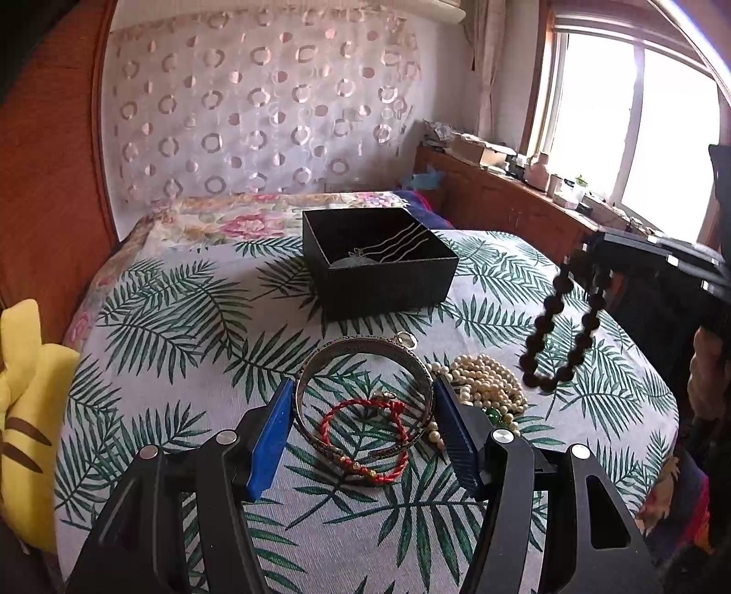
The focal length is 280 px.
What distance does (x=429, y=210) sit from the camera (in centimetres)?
136.1

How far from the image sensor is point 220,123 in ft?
4.58

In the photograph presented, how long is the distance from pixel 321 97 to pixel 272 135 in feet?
1.44

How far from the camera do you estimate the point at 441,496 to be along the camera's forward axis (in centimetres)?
14.2

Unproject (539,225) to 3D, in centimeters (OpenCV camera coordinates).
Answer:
(91.5, -45.3, 122.2)

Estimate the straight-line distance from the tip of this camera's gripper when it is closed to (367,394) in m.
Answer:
0.07

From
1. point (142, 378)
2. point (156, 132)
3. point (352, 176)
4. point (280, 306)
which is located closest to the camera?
point (142, 378)

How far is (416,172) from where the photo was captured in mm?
2099

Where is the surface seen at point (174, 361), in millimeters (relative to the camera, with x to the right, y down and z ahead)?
(-157, 41, 191)

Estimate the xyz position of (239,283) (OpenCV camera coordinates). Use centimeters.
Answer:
(-13.4, -3.0, 27.9)

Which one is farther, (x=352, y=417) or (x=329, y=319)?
(x=329, y=319)

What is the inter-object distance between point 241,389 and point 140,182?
2.15 metres

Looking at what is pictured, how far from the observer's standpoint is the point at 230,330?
0.744 feet

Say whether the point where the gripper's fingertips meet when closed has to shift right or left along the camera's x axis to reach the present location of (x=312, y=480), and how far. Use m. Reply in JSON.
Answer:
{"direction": "left", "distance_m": 0.031}

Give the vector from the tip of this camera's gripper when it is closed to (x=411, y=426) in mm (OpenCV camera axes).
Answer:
(32, 44, 50)

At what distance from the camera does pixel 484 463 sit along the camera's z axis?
6.7 cm

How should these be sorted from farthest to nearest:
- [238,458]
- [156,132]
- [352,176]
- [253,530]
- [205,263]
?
[352,176] → [156,132] → [205,263] → [253,530] → [238,458]

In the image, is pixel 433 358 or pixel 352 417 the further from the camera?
pixel 433 358

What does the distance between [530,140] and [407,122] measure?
963 millimetres

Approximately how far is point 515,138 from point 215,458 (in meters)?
2.30

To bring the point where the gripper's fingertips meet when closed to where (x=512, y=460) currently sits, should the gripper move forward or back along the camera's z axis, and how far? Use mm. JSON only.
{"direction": "back", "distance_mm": 68}

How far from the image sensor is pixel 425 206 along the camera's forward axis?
1395 mm

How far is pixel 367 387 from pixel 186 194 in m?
2.11

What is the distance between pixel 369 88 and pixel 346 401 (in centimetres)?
217.6

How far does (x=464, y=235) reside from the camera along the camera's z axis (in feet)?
1.47

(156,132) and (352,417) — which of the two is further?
(156,132)

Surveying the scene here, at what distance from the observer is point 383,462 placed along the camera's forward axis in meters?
0.16
